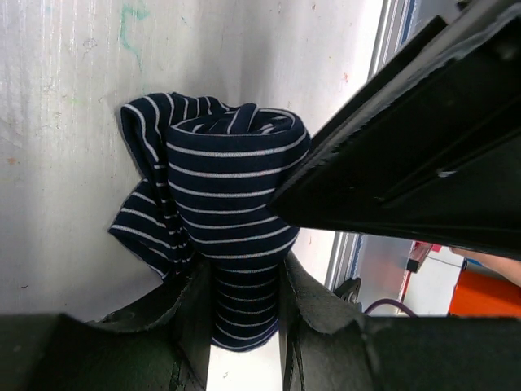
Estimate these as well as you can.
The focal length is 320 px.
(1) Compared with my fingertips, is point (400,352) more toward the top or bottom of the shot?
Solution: Bottom.
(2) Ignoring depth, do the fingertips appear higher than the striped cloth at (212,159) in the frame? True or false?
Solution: False.
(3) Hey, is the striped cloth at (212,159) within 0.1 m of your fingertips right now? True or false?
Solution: True.
